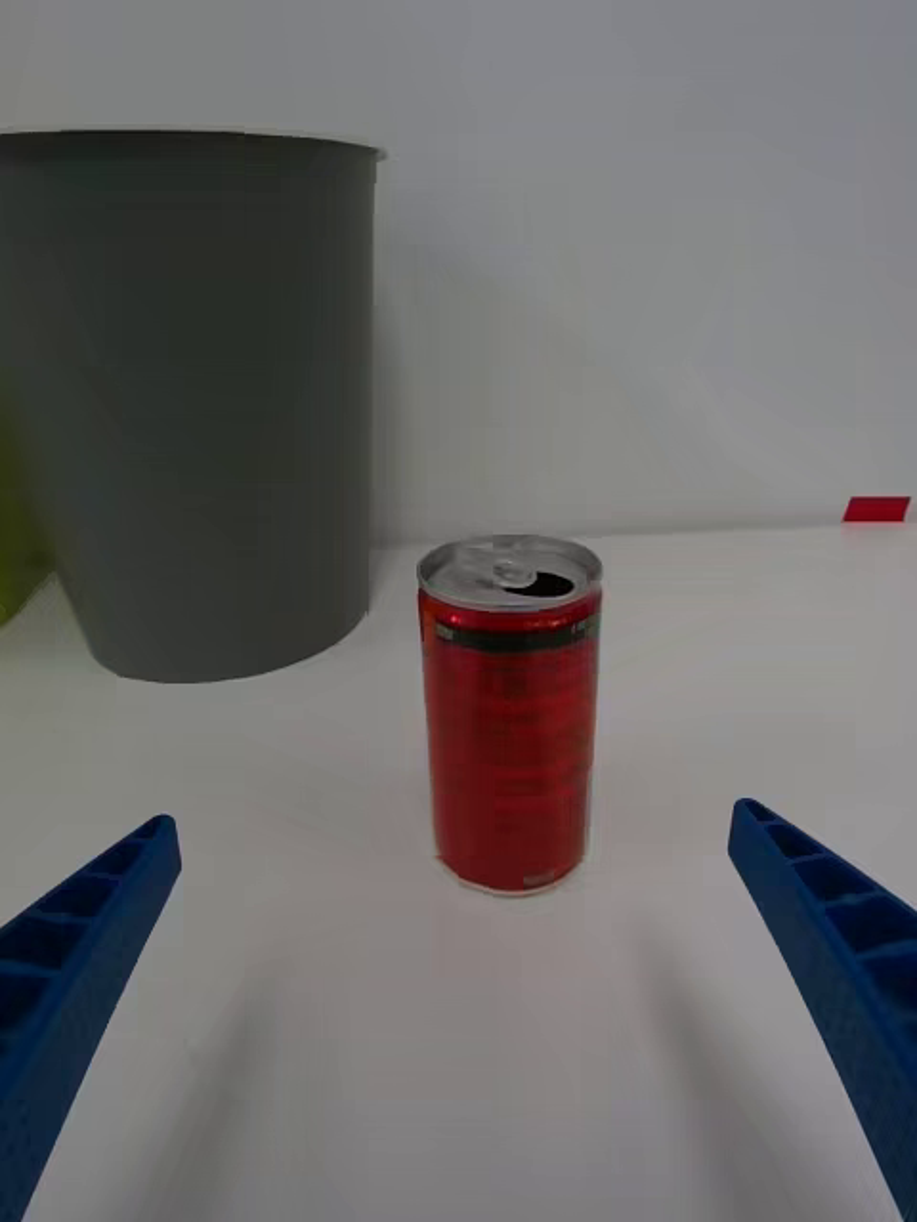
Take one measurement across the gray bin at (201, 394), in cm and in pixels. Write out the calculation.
Actual size ≈ 22.8 cm
Edges: (190, 132), (190, 682)
Size in the image = 682 − 132 = 550 px
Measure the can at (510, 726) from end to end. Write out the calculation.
Actual size ≈ 11.0 cm
Edges: (510, 535), (510, 892)
Size in the image = 892 − 535 = 357 px
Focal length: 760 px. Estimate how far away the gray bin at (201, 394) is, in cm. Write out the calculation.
Distance from the camera = focal length × actual size ÷ size in the image = 760 × 22.8 ÷ 550 = 31.5 cm
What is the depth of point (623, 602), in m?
0.43
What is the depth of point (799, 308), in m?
0.47
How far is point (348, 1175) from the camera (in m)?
0.16
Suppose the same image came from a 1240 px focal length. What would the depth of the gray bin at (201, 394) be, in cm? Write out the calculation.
Distance from the camera = focal length × actual size ÷ size in the image = 1240 × 22.8 ÷ 550 = 51.4 cm
